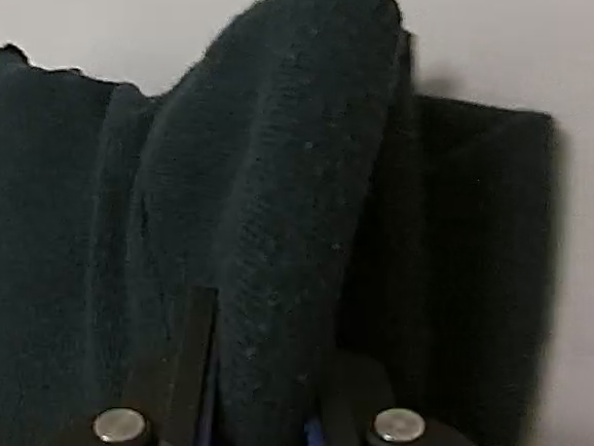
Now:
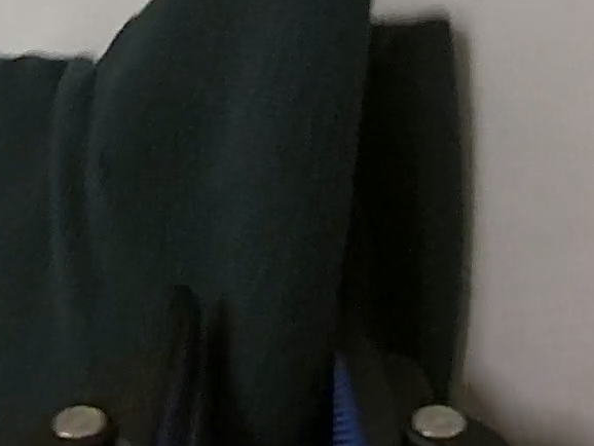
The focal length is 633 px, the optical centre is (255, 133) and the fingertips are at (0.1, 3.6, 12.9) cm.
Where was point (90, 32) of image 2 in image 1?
[126, 51]
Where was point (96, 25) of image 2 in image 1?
[132, 44]
